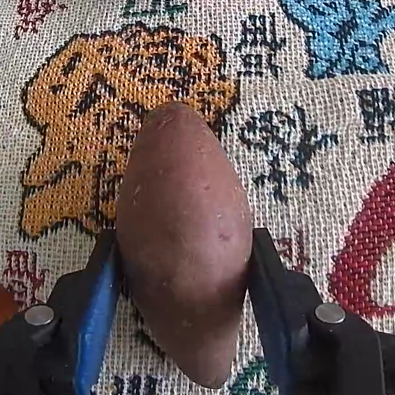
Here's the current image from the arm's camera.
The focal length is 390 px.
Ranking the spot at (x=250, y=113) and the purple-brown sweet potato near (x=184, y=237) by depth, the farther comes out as the spot at (x=250, y=113).
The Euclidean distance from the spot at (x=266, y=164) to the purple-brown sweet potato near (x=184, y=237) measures 0.05 metres.
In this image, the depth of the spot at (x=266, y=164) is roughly 0.14 metres.
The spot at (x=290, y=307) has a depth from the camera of 0.08 metres.
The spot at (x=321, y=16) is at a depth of 0.15 metres.
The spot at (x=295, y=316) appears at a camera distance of 0.08 metres.
